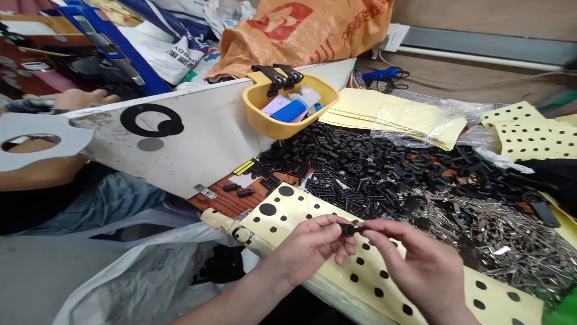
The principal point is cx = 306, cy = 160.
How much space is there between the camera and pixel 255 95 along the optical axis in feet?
0.831

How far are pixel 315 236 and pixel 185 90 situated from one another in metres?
0.305

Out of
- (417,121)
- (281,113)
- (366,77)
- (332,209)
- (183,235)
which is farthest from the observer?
(366,77)

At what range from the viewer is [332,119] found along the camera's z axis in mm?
545

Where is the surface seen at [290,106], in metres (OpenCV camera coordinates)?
(-0.028, -0.125, 0.248)

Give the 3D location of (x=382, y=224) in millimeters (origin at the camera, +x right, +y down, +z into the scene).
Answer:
(89, 100, 168)

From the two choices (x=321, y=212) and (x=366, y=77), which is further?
(x=366, y=77)

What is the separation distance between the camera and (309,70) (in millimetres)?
997

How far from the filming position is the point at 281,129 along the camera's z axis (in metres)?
0.255

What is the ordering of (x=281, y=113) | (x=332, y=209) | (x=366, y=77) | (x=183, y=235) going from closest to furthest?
(x=281, y=113) < (x=332, y=209) < (x=183, y=235) < (x=366, y=77)

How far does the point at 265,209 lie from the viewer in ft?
1.010

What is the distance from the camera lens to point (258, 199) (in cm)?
33.3

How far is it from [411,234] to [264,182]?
0.307 m

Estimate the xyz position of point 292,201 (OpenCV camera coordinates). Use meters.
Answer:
(-0.032, 0.121, 0.322)

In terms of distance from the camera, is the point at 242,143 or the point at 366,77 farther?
the point at 366,77

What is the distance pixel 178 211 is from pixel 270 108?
0.811 m

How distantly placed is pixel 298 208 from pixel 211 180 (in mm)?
223

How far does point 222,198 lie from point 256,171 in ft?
0.372

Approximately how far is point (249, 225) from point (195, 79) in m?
0.713

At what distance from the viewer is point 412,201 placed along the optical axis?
33.4 centimetres

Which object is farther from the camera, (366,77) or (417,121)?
(366,77)

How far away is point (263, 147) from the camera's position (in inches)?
16.76

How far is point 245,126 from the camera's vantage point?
30.9 centimetres
